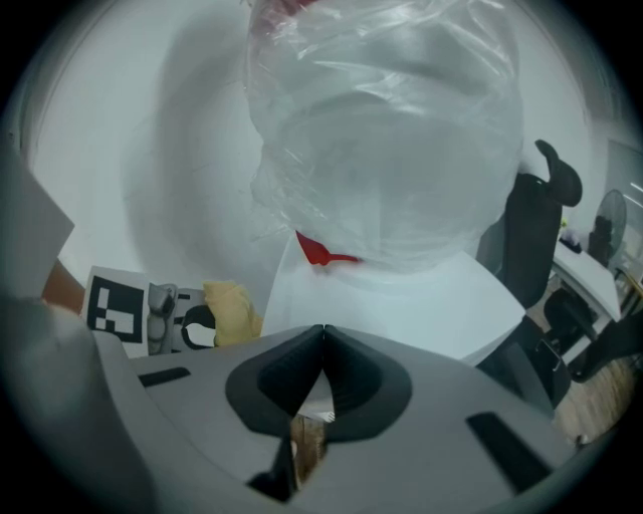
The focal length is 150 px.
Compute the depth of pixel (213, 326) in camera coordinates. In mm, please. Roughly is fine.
170 mm
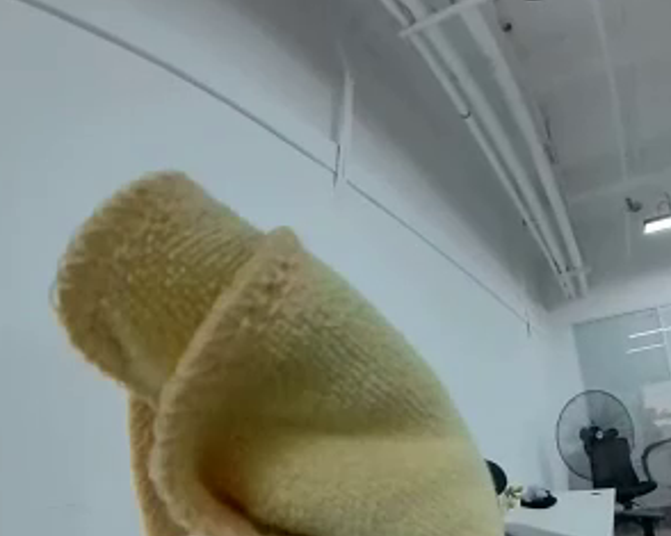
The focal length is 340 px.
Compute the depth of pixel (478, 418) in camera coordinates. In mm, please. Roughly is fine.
1440 mm
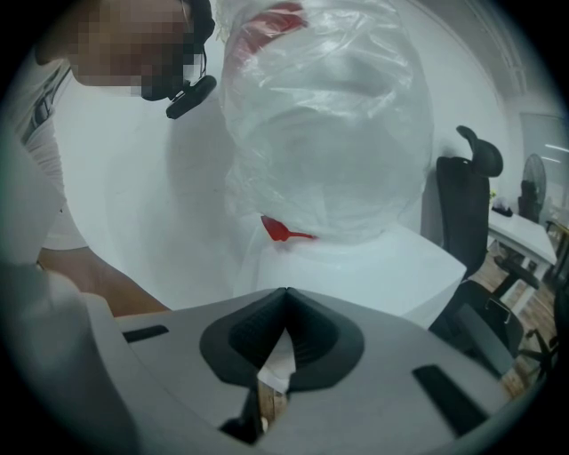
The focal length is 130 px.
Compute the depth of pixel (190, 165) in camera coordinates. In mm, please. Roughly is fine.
264 mm
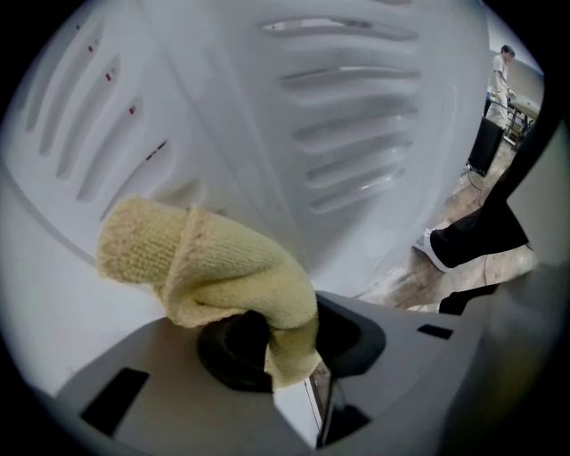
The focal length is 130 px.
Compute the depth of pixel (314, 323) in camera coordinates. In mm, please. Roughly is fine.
76 mm
